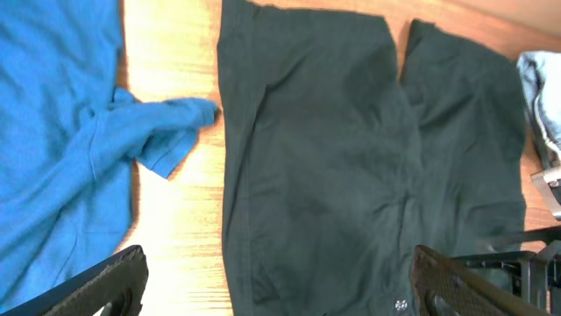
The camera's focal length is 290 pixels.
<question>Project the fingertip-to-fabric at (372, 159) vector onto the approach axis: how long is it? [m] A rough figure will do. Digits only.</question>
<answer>0.31</answer>
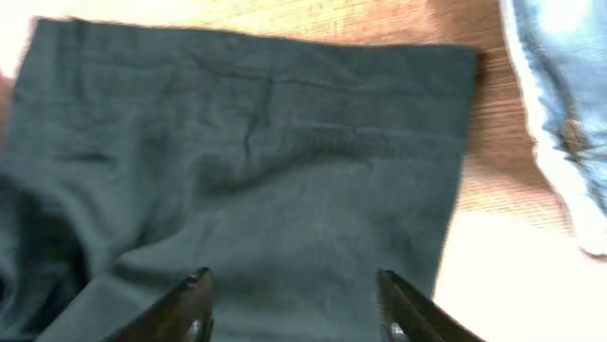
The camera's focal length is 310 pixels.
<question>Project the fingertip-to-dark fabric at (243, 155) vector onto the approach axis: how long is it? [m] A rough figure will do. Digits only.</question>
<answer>0.09</answer>
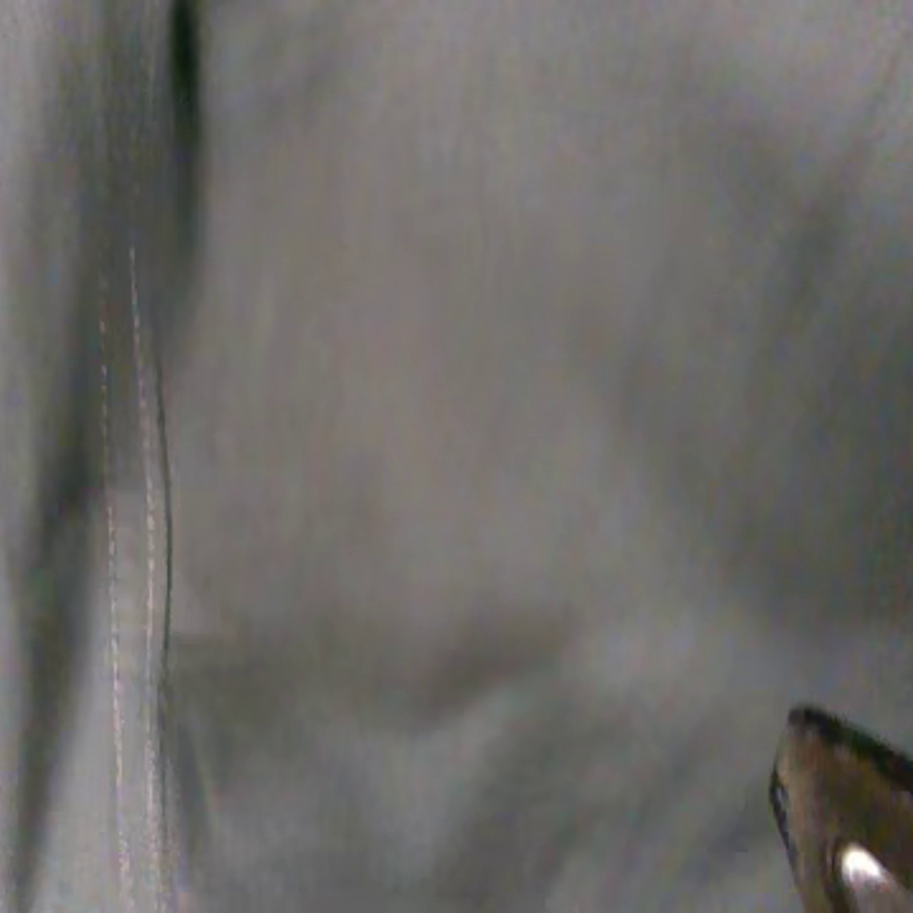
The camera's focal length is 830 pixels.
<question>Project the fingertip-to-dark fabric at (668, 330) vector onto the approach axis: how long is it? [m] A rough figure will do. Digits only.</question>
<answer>0.06</answer>
